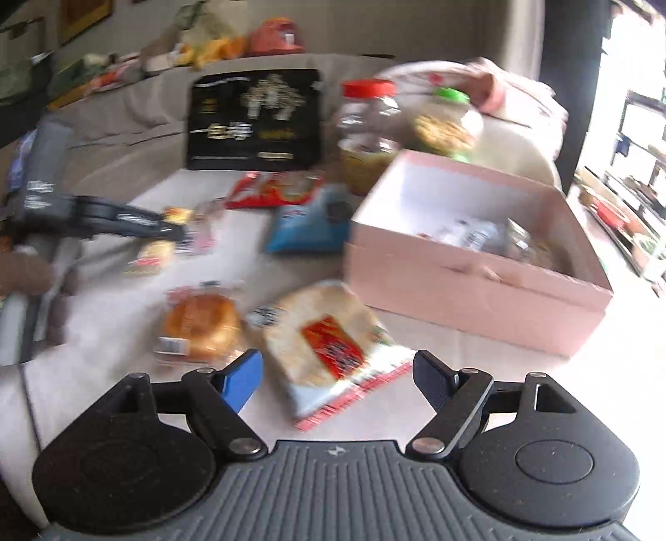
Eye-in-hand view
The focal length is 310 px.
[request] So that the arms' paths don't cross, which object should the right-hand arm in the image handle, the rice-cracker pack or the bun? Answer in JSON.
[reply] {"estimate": "the rice-cracker pack"}
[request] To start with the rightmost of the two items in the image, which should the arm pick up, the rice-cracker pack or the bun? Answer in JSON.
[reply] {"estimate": "the rice-cracker pack"}
